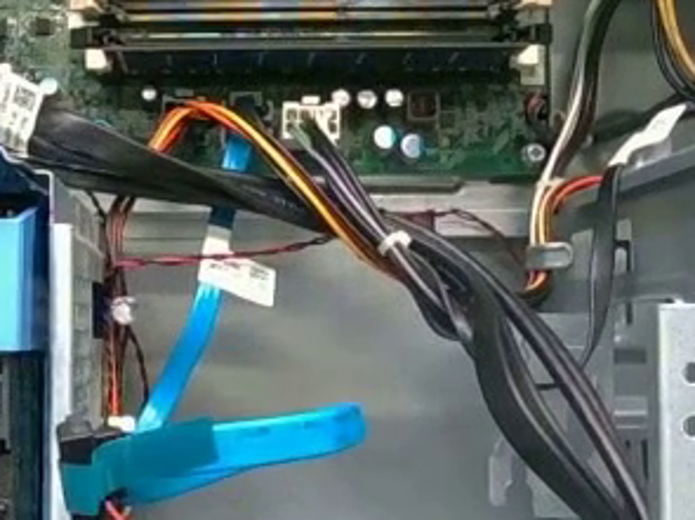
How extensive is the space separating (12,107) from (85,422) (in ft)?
0.439

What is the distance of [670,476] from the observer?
18.5 centimetres

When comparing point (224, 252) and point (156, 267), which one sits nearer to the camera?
point (224, 252)

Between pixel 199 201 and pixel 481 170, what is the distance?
4.36 inches

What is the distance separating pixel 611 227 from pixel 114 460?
0.173 m

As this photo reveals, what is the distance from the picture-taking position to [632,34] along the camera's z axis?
1.158 ft

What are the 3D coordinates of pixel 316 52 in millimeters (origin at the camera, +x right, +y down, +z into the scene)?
(-10, -66, 302)

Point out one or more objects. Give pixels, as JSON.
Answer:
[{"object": "blue data cable", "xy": [224, 443]}]

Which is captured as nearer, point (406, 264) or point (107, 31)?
point (406, 264)

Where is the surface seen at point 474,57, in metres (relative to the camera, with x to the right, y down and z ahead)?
(0.040, -0.065, 0.316)

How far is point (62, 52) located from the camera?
318mm

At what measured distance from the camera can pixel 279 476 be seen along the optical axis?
337mm

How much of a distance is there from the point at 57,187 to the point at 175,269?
0.456 feet

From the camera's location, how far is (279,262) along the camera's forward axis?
1.125ft

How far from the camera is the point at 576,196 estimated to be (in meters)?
0.307

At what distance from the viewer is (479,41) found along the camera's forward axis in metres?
0.331

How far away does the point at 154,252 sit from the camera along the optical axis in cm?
32.8
